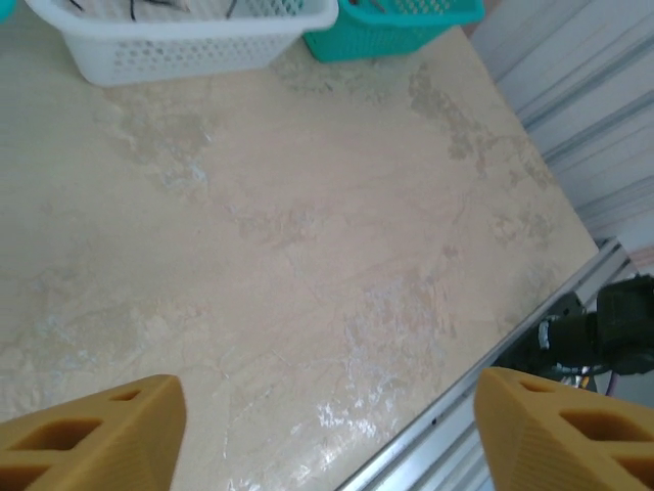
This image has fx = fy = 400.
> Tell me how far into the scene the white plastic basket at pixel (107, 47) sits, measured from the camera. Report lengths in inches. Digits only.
12
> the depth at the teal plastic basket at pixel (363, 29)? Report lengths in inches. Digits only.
17
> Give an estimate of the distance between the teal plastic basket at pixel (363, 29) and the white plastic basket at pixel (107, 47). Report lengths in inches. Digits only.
10
